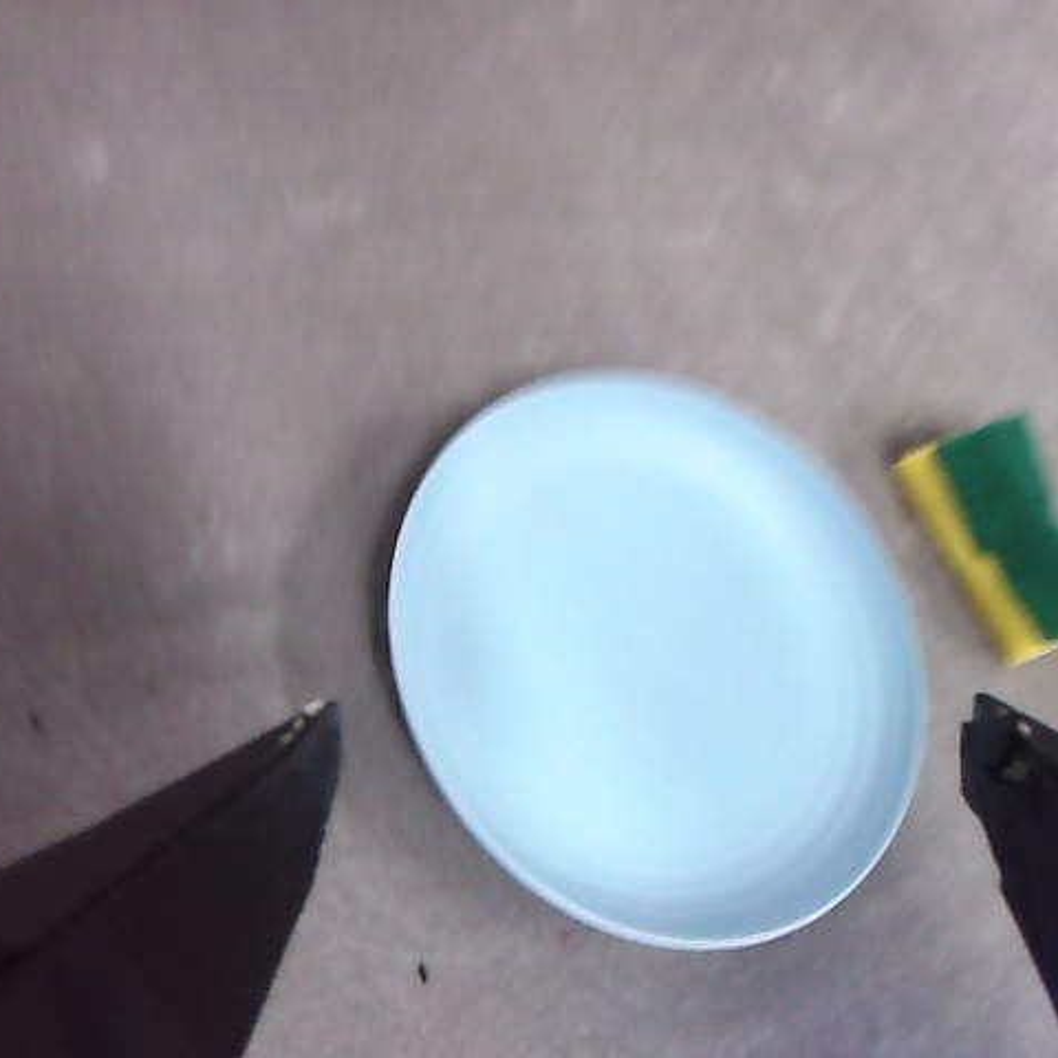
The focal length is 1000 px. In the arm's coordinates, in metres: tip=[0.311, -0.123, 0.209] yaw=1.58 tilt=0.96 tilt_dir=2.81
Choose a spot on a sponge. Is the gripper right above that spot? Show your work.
Sponge: at (1041, 585)
Where the gripper would land: (356, 962)
Gap right in the image: about 0.262 m
Gap up in the image: about 0.161 m
Image right, in the arm's axes = (cos(yaw), sin(yaw)) = (cos(1.58), sin(1.58)) = (-0.009, 1.000)
Image up, in the arm's axes = (-sin(yaw), cos(yaw)) = (-1.000, -0.009)
Move = gap right * image right + gap up * image up = 0.262 * (-0.009, 1.000) + 0.161 * (-1.000, -0.009) = (-0.163, 0.261) m
Target = tip + move = (0.311, -0.123) + (-0.163, 0.261) = (0.148, 0.138) m
Length of the move = sqrt((-0.163)^2 + 0.261^2) = 0.308 m
Lined up (within 0.02 m)? 0.308 >= 0.02, so no
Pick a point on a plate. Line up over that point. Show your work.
Plate: at (660, 655)
Where the gripper would land: (356, 962)
Gap right in the image: about 0.091 m
Gap up in the image: about 0.105 m
Image right, in the arm's axes = (cos(yaw), sin(yaw)) = (cos(1.58), sin(1.58)) = (-0.009, 1.000)
Image up, in the arm's axes = (-sin(yaw), cos(yaw)) = (-1.000, -0.009)
Move = gap right * image right + gap up * image up = 0.091 * (-0.009, 1.000) + 0.105 * (-1.000, -0.009) = (-0.106, 0.090) m
Target = tip + move = (0.311, -0.123) + (-0.106, 0.090) = (0.205, -0.033) m
Length of the move = sqrt((-0.106)^2 + 0.090^2) = 0.139 m
Lined up already (within 0.02 m)? 0.139 >= 0.02, so no
